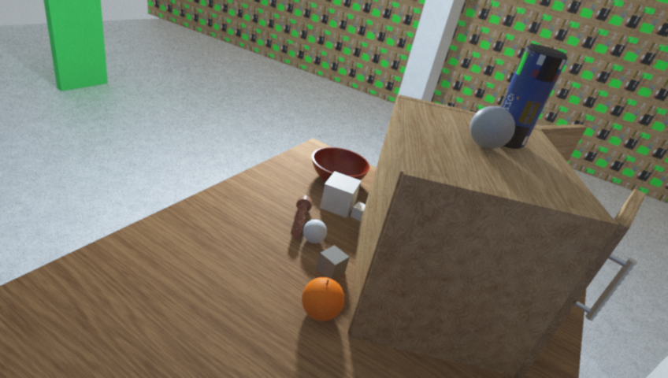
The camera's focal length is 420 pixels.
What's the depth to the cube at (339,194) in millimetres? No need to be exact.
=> 826
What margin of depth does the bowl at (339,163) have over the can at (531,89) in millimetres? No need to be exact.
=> 462
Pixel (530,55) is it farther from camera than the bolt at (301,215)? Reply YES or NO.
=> NO
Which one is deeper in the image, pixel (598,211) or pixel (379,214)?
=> pixel (379,214)
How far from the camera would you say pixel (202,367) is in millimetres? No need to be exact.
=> 514
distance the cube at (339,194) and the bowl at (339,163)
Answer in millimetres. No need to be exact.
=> 191
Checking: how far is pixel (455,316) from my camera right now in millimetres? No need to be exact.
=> 551
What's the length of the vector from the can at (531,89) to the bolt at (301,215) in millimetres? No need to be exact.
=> 437
